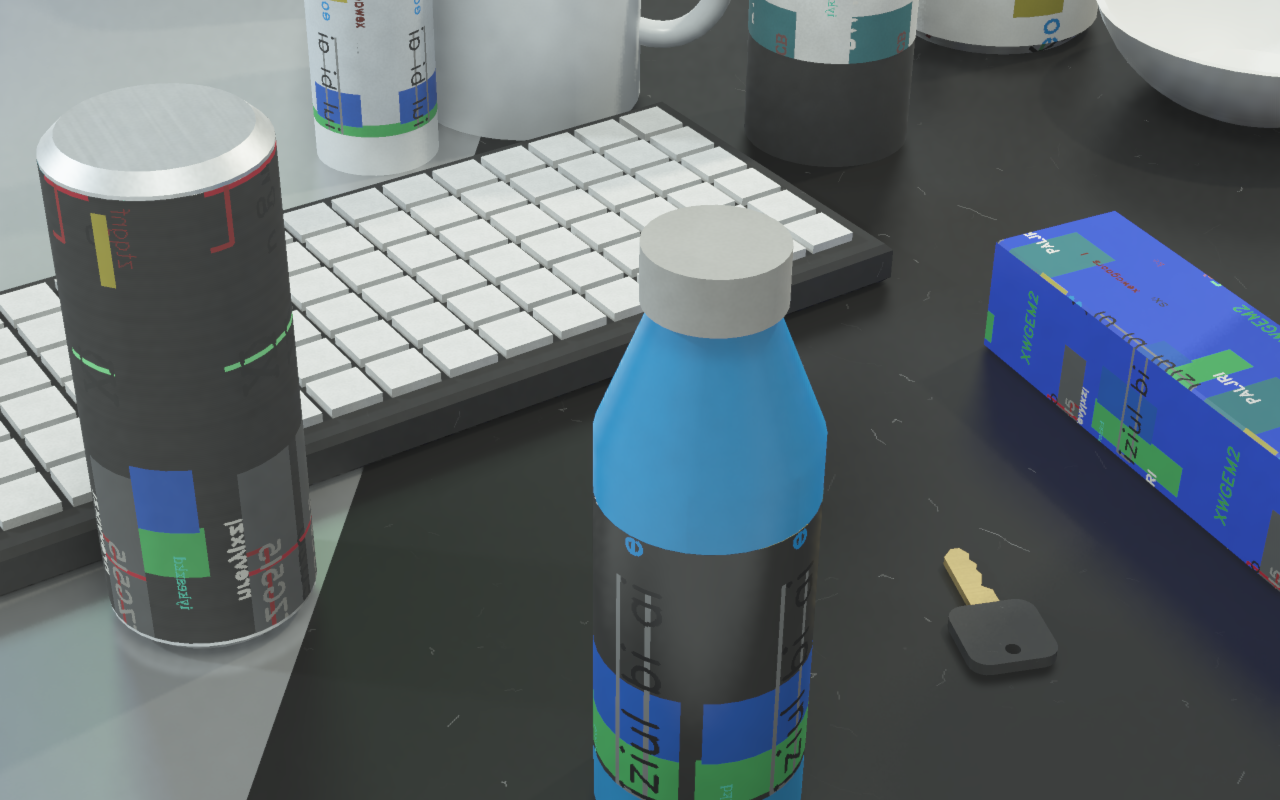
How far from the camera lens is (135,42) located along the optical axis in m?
0.835

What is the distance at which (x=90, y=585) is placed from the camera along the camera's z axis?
54.7cm

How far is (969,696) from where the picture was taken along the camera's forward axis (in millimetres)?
515

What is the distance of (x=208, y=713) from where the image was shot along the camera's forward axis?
0.507m

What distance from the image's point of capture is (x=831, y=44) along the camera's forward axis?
0.724m

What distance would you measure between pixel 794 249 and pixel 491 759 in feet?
0.761

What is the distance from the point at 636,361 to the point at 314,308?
237 millimetres

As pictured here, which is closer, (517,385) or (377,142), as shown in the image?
(517,385)

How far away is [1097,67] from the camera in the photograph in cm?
82.4

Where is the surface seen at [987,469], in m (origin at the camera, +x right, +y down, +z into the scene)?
(0.099, 0.020, 0.595)

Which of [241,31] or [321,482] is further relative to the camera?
[241,31]

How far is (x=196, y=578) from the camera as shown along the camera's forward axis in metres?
0.509

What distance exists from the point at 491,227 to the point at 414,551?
0.150 metres

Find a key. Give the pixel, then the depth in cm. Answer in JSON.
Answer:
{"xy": [995, 625], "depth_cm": 53.2}

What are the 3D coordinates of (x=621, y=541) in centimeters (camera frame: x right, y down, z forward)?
(-0.4, 2.9, 42.8)

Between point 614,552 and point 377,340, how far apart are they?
205mm

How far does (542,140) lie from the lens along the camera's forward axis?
2.387 ft

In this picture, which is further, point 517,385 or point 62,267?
point 517,385
